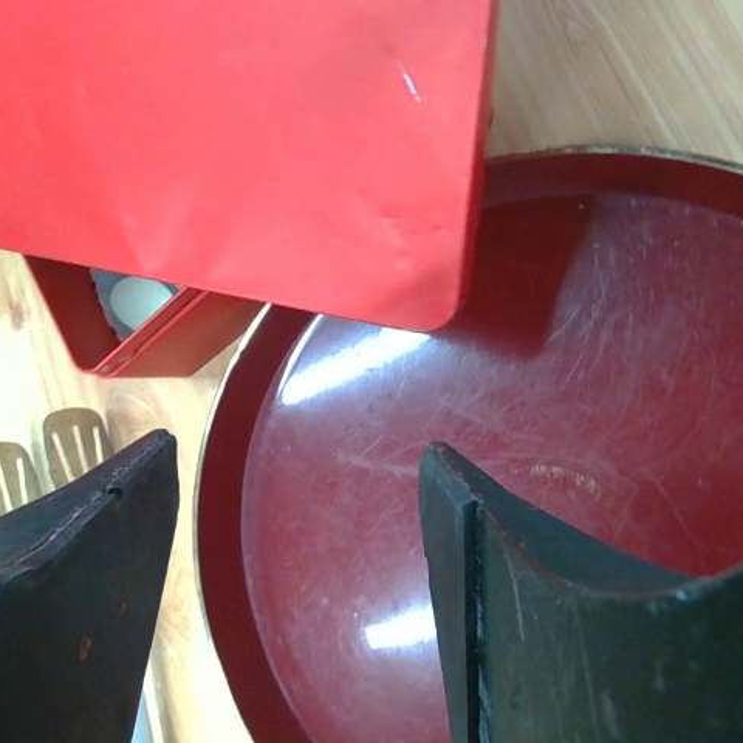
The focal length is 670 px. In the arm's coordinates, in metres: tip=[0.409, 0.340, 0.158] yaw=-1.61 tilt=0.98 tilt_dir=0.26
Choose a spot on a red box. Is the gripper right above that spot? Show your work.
Red box: pixel (195, 325)
Going straight down, the gripper lands at: (448, 422)
Error right in the picture ≈ -0.100 m
Error up in the picture ≈ 0.041 m
Picture right, in the arm's axes = (cos(yaw), sin(yaw)) = (cos(-1.61), sin(-1.61)) = (-0.039, -0.999)
Picture up, in the arm's axes = (-sin(yaw), cos(yaw)) = (0.999, -0.039)
Move = error right × picture right + error up × picture up = -0.100 × (-0.039, -0.999) + 0.041 × (0.999, -0.039) = (0.045, 0.098) m
Goal = tip + move = (0.409, 0.340) + (0.045, 0.098) = (0.454, 0.438) m
Length of the move = √(0.045² + 0.098²) = 0.108 m
Lined up (within 0.02 m)? 0.108 ≥ 0.02, so no
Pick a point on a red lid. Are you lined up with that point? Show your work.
Red lid: pixel (226, 147)
Going straight down, the gripper lands at: (448, 422)
Error right in the picture ≈ -0.036 m
Error up in the picture ≈ 0.084 m
Picture right, in the arm's axes = (cos(yaw), sin(yaw)) = (cos(-1.61), sin(-1.61)) = (-0.039, -0.999)
Picture up, in the arm's axes = (-sin(yaw), cos(yaw)) = (0.999, -0.039)
Move = error right × picture right + error up × picture up = -0.036 × (-0.039, -0.999) + 0.084 × (0.999, -0.039) = (0.085, 0.033) m
Goal = tip + move = (0.409, 0.340) + (0.085, 0.033) = (0.494, 0.373) m
Length of the move = √(0.085² + 0.033²) = 0.091 m
Lined up (within 0.02 m)? 0.091 ≥ 0.02, so no
